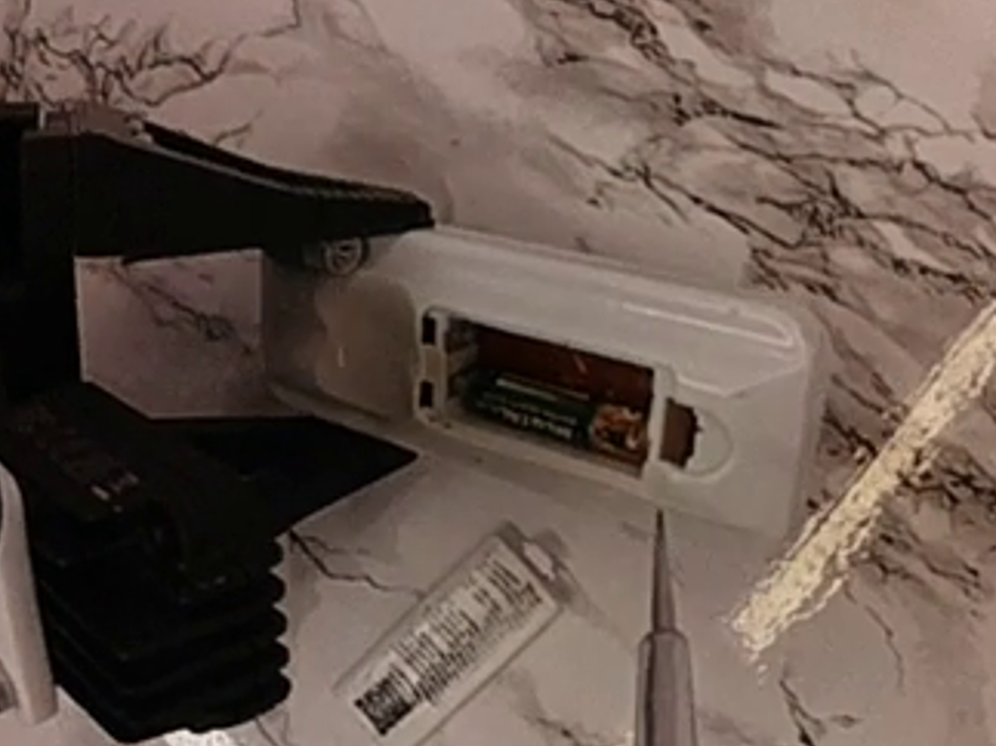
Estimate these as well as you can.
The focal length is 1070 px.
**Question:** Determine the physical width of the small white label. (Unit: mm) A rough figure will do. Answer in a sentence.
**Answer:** For the small white label, the width is 24 mm.

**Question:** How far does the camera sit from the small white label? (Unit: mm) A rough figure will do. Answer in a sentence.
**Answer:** The camera is separated from the small white label by 239 mm.

